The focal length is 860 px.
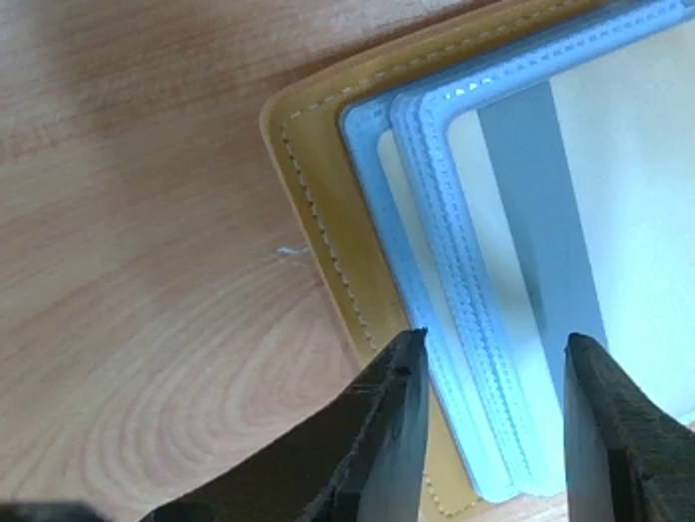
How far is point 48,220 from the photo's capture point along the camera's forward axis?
0.141 metres

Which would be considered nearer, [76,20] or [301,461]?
[301,461]

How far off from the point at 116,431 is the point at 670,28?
12.0 cm

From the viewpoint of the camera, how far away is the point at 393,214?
0.475ft

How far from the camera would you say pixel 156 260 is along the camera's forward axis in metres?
0.148

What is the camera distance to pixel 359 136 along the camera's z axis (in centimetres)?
13.9

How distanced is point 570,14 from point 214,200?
0.067m

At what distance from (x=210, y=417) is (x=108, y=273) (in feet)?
0.115

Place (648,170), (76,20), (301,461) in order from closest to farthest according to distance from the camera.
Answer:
1. (301,461)
2. (76,20)
3. (648,170)

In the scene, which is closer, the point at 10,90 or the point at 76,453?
the point at 10,90

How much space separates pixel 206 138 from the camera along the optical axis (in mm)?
140

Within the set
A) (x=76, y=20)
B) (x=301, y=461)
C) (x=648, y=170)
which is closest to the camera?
(x=301, y=461)

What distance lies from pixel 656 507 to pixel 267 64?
0.091 meters

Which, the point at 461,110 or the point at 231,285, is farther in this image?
the point at 231,285

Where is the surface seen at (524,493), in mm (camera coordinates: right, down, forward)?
(38, 49, 180)

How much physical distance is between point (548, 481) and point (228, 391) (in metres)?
0.069

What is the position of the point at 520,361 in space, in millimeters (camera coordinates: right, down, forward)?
(33, 19, 160)

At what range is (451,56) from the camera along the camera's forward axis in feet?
0.459

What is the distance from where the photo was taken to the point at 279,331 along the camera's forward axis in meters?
0.161

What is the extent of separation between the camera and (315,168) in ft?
0.476

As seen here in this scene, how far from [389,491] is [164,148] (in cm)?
7.1

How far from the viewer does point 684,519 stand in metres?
0.068

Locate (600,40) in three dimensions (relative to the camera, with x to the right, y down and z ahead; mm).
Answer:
(41, -36, 135)
